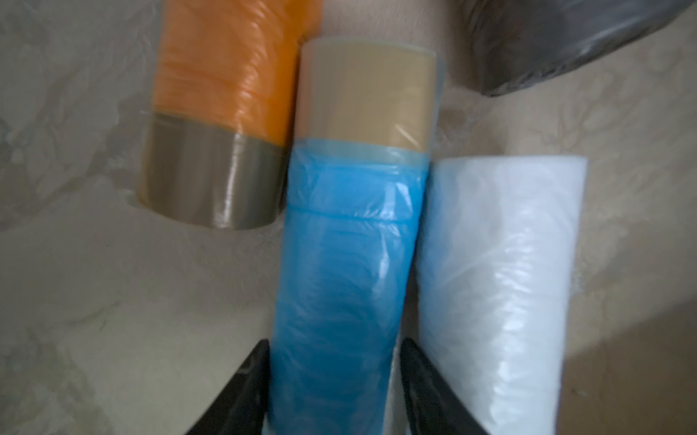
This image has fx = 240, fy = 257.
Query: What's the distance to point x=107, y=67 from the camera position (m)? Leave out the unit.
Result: 0.107
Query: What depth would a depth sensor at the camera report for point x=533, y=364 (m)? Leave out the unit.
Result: 0.065
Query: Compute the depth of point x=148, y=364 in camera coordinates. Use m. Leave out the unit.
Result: 0.127
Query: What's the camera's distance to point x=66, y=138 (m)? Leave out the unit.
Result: 0.114
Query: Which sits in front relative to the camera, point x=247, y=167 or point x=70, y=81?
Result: point x=247, y=167
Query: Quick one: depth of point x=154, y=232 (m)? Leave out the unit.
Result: 0.117
